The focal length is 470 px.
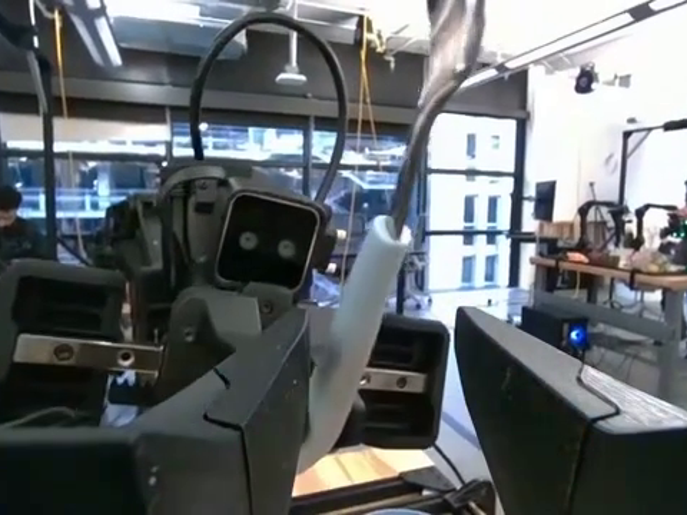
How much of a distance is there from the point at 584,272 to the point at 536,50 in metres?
2.424

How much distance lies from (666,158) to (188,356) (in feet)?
15.650

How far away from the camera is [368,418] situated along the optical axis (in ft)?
0.712

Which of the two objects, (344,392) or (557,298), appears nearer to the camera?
(344,392)

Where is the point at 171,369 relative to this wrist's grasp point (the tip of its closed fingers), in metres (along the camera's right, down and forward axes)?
(-0.073, 0.022, 0.056)

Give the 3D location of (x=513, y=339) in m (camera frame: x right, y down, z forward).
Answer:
(0.033, 0.016, 0.089)

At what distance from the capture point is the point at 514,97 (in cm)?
512.3

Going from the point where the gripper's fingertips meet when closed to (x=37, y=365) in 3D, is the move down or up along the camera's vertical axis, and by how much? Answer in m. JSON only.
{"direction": "down", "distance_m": 0.020}

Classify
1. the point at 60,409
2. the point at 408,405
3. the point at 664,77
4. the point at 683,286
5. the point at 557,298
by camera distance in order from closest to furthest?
the point at 60,409, the point at 408,405, the point at 683,286, the point at 557,298, the point at 664,77

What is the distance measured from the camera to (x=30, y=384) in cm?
16.2

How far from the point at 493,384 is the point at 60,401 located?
0.508ft

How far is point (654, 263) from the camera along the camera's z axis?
3044 millimetres

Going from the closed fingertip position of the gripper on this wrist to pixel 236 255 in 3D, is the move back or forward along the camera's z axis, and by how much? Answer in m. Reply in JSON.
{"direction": "forward", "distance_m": 0.099}

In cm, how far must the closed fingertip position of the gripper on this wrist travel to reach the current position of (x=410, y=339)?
11.3

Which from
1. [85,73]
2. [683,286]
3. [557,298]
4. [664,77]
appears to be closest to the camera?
[683,286]

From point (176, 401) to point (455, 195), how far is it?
5201 millimetres

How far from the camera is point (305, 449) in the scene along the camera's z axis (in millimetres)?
118

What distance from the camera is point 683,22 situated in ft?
13.667

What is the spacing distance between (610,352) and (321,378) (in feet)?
12.193

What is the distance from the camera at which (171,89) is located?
4124 mm

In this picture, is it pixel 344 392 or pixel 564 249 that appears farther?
pixel 564 249

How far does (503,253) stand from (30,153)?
458.7 centimetres

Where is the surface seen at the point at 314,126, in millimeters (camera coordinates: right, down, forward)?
(-281, -1257, 4468)

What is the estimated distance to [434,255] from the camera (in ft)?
16.544

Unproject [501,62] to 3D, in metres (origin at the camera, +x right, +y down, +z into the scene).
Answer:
(1.634, -2.018, 4.759)

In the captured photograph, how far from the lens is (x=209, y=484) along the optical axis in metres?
0.048

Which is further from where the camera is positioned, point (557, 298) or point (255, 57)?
point (255, 57)
